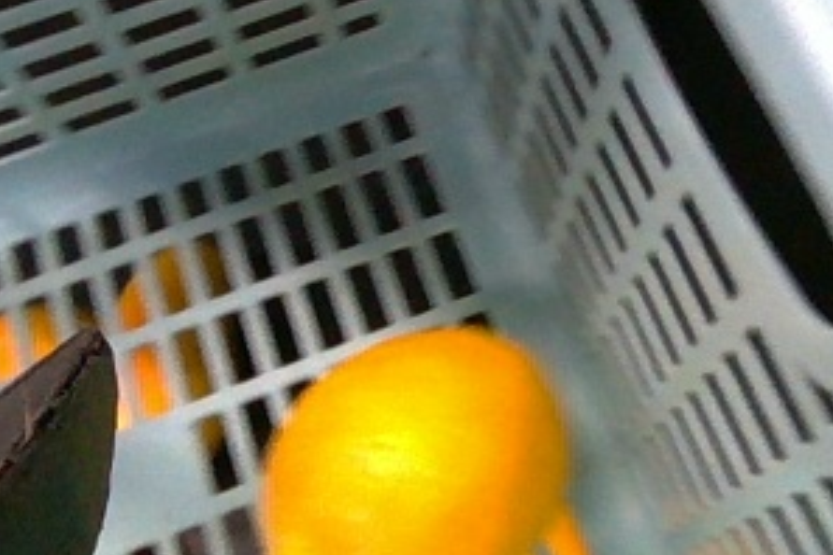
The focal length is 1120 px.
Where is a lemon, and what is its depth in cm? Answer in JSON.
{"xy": [416, 472], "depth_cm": 26.1}
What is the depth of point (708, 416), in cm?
23.7
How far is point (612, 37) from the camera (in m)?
0.221
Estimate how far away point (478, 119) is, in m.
0.346
